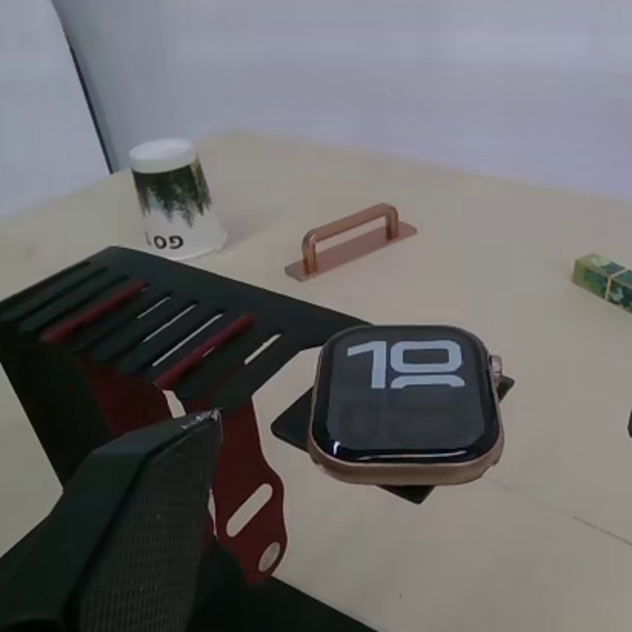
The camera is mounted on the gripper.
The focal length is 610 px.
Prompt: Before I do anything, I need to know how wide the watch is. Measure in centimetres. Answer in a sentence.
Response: The real width of the watch is roughly 3.1 centimetres.

